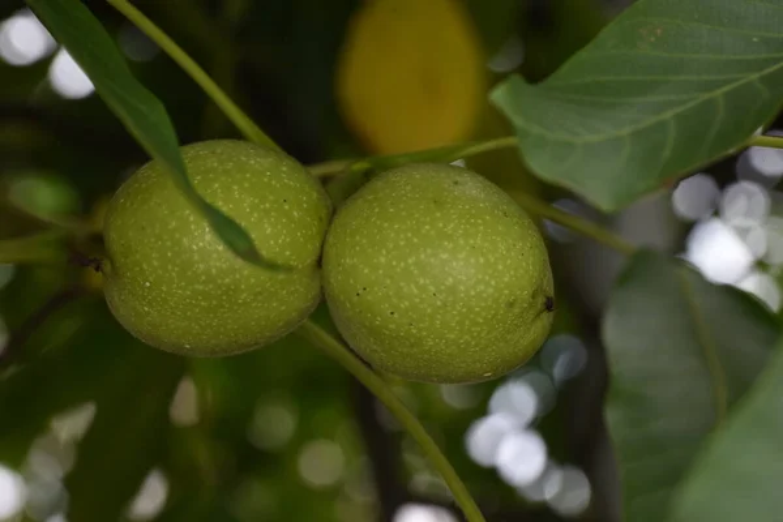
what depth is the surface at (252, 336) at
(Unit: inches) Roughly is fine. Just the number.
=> 11
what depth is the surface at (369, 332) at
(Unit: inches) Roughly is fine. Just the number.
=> 10
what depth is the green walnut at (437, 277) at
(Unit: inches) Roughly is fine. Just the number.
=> 10
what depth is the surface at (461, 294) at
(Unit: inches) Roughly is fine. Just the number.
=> 10
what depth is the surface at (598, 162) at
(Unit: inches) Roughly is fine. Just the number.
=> 9
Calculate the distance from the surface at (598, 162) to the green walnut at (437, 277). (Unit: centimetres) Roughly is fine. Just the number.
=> 4
